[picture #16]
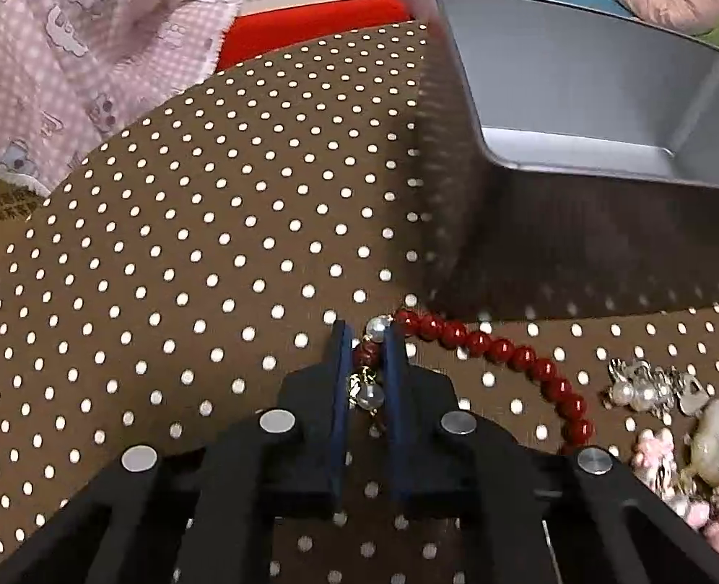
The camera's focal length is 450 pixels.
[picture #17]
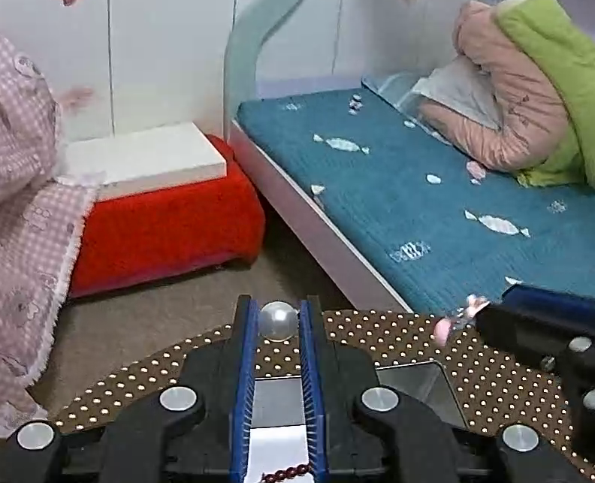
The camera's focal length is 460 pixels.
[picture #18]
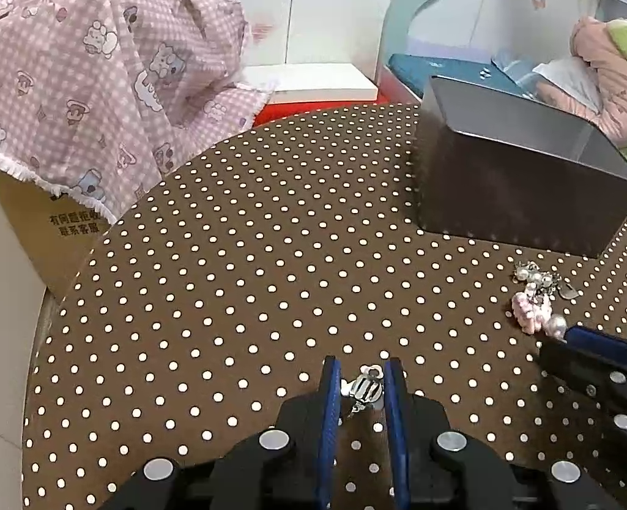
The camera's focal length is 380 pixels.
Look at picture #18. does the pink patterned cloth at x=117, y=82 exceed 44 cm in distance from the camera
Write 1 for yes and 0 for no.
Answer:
1
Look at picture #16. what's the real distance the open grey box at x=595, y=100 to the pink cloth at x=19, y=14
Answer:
I get 63.7 cm.
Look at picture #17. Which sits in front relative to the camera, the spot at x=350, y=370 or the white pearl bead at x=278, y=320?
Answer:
The spot at x=350, y=370 is closer to the camera.
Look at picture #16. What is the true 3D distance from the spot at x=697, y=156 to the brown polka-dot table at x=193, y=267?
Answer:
22.8 cm
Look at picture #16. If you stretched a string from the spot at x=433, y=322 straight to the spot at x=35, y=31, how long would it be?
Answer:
They're about 61.6 cm apart.
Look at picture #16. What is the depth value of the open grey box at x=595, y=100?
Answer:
It's about 16.2 cm away.
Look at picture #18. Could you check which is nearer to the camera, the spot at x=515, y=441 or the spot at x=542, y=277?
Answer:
Looks like the spot at x=515, y=441.
